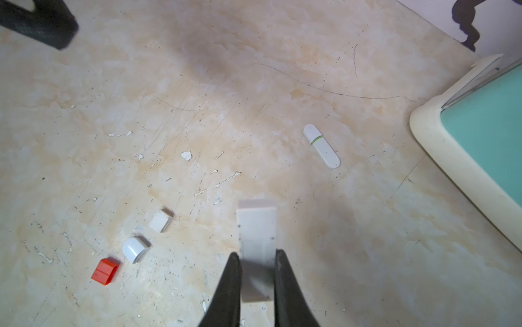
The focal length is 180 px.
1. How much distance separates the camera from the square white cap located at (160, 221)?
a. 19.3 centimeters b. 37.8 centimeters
a
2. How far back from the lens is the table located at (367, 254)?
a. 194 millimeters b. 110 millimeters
a
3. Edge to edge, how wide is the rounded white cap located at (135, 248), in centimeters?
2.1 centimeters
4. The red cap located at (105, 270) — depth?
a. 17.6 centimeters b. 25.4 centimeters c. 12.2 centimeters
a
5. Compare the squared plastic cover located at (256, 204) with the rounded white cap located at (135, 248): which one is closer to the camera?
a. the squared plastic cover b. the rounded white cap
a
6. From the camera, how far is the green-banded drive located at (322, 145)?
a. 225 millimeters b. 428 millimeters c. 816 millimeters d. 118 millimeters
a
